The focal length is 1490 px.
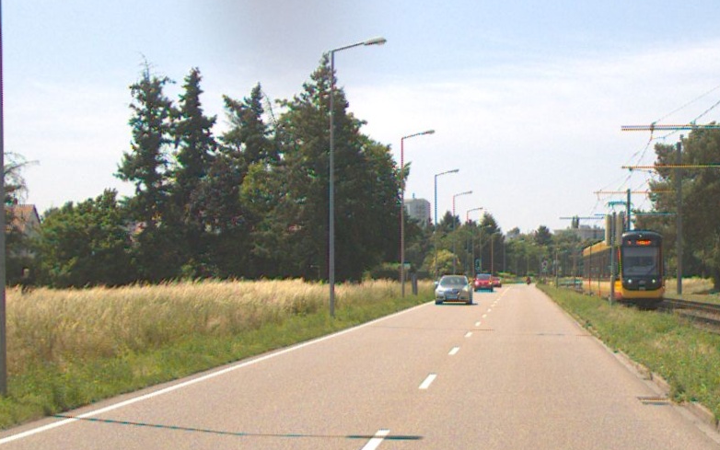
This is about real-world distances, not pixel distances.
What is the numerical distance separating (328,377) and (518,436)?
28.7 feet

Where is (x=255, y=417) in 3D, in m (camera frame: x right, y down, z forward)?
(-1.15, 2.04, 16.74)

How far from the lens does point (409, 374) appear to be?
2408 cm

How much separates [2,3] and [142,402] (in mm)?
4833

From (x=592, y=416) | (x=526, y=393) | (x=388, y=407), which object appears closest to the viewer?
(x=592, y=416)

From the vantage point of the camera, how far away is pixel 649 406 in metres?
18.0

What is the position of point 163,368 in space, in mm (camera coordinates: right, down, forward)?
(-3028, 2138, 23645)

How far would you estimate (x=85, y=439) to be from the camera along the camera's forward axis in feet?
47.9

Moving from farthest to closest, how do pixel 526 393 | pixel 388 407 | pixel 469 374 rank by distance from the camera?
pixel 469 374 → pixel 526 393 → pixel 388 407

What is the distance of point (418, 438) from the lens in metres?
14.4

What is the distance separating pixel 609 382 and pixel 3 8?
10.0m

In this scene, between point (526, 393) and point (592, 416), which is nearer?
point (592, 416)

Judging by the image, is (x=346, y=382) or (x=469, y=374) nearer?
(x=346, y=382)

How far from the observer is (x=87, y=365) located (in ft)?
72.0

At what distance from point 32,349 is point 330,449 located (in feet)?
31.1

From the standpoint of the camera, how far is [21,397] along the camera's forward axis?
1804 centimetres

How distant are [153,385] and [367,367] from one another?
15.6 ft

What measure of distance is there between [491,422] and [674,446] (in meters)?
2.67

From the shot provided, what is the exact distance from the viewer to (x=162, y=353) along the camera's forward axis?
26.0 meters

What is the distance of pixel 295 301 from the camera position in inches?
1889

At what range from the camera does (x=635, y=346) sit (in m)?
28.8

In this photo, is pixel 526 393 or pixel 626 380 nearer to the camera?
pixel 526 393

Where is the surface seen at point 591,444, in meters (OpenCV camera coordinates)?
(2.19, 1.99, 13.92)
